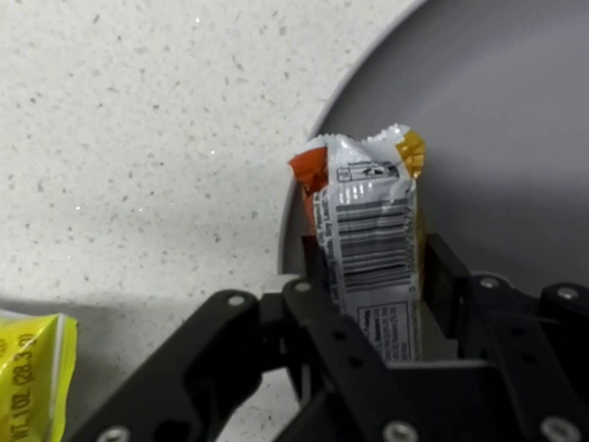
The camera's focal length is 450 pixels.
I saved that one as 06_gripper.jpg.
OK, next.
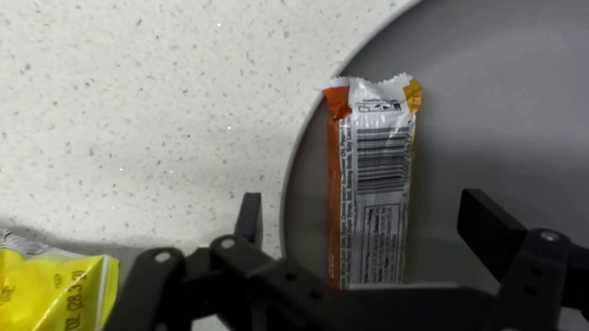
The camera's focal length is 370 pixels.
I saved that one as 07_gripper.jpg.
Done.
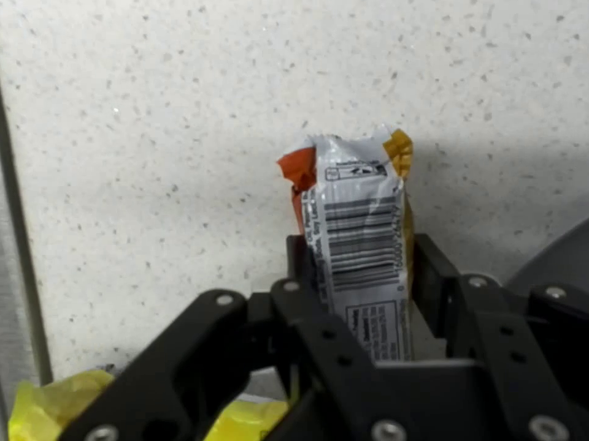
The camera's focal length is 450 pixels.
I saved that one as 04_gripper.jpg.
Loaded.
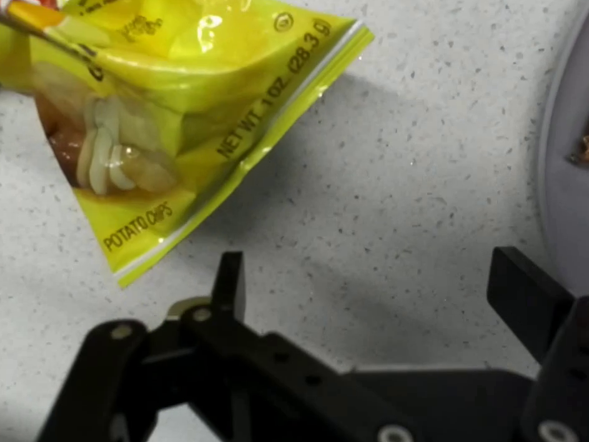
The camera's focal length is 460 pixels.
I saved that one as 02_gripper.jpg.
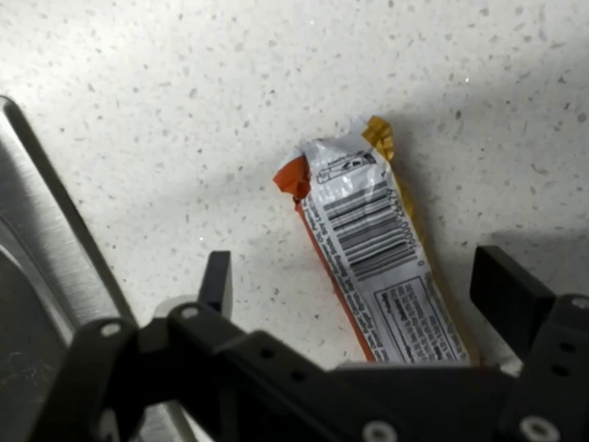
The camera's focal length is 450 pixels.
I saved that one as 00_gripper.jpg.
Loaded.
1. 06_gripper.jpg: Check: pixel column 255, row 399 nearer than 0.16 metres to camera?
no
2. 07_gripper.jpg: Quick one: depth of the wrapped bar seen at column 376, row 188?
I'd say 0.174 metres.
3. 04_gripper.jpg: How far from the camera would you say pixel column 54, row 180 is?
That's 0.201 metres.
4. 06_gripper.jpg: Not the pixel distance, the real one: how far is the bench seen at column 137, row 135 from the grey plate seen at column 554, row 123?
It comes to 0.173 metres.
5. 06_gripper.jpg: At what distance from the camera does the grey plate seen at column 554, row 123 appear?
I'd estimate 0.184 metres.
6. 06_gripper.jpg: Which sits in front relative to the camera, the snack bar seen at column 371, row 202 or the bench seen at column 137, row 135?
The snack bar is nearer.
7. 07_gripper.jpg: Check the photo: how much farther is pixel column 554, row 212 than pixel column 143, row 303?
Roughly 0.118 metres farther from the camera.
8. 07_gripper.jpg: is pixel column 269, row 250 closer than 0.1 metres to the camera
no
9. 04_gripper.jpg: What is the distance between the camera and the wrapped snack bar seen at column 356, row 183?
Roughly 0.149 metres.
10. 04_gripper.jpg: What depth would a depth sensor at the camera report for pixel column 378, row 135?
Approximately 0.153 metres.
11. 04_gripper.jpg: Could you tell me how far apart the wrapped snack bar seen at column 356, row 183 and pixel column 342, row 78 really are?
Estimated: 0.055 metres.
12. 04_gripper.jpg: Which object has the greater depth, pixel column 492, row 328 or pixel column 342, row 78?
It's pixel column 342, row 78.
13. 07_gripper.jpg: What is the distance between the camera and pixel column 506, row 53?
The depth is 0.183 metres.
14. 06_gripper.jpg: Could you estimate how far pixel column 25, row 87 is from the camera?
0.183 metres.
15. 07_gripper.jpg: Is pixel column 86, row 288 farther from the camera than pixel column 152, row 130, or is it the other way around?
My answer is pixel column 152, row 130.
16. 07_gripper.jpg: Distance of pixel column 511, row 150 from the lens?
0.194 metres or so.
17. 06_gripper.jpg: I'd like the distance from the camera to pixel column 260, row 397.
Roughly 0.232 metres.
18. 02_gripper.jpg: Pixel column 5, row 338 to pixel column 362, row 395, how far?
roughly 0.273 metres
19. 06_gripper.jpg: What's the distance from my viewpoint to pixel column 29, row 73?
The depth is 0.181 metres.
